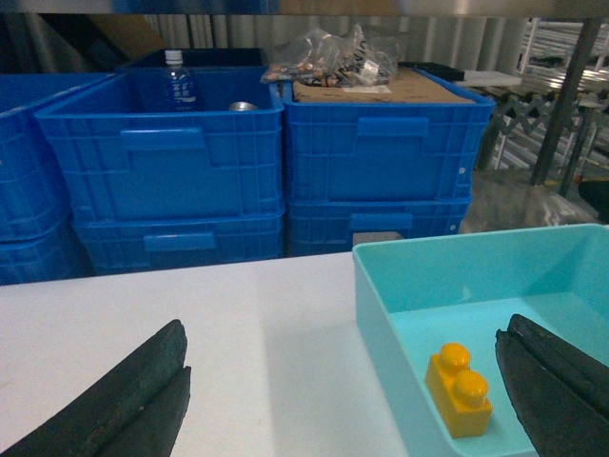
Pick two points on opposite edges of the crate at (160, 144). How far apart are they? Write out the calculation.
Actual size ≈ 29.5 cm
Endpoints: (54, 149), (280, 140)
Size in the image = √((280 - 54)² + (149 - 140)²) = 226 px
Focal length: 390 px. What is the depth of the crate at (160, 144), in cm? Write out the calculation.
Distance from the camera = focal length · actual size / size in the image = 390 · 29.5 / 226 = 50.9 cm
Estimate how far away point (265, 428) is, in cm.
34.0
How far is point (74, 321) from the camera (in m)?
0.46
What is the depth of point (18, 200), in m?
0.49
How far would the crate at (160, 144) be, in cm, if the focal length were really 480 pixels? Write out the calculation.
Distance from the camera = focal length · actual size / size in the image = 480 · 29.5 / 226 = 62.7 cm
